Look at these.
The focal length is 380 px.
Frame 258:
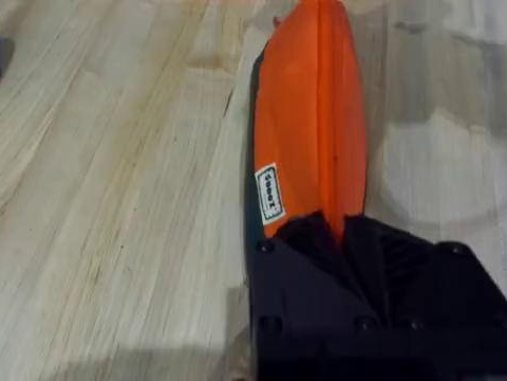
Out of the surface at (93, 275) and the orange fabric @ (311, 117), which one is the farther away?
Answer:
The surface at (93, 275).
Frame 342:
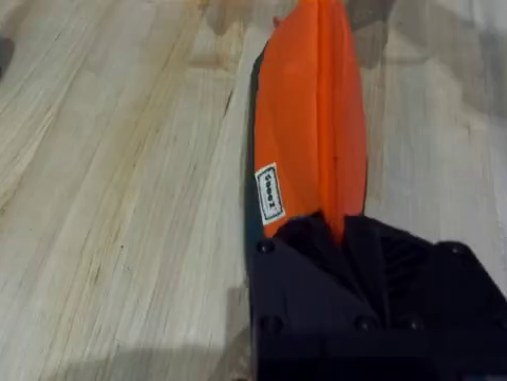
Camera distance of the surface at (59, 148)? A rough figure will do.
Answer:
About 12 inches.
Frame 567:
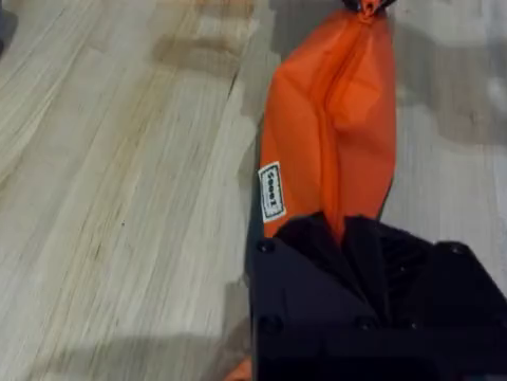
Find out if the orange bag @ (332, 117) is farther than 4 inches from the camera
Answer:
Yes.
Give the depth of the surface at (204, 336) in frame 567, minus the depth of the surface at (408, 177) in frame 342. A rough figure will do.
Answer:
-3 inches.
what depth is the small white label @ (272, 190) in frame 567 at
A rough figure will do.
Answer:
About 9 inches.
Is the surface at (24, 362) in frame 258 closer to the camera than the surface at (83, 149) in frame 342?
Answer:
Yes.
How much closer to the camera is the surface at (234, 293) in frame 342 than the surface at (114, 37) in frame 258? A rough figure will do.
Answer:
4 inches.
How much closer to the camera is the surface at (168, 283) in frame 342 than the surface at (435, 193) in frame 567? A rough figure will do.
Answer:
2 inches.
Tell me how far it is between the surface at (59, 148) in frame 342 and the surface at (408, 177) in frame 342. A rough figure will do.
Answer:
About 11 inches.
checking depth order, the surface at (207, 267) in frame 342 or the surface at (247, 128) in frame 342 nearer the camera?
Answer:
The surface at (207, 267) in frame 342.
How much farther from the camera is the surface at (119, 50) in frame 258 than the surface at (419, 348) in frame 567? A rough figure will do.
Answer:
10 inches.
